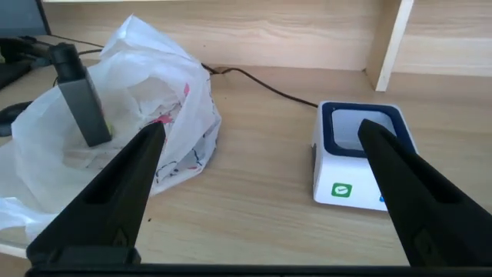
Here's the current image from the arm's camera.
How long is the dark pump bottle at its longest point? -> 129 millimeters
